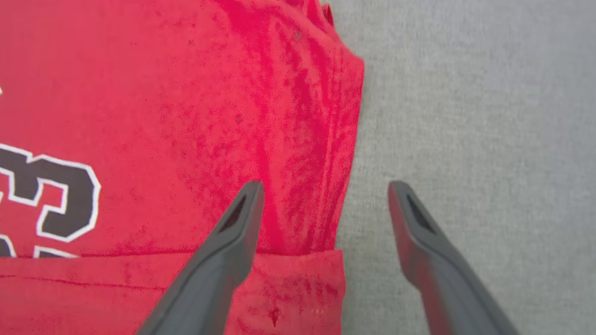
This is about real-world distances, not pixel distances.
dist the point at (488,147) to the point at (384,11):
11.6 cm
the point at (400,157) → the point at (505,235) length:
7.7 cm
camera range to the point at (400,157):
18.7 cm
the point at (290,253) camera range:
16.5 cm
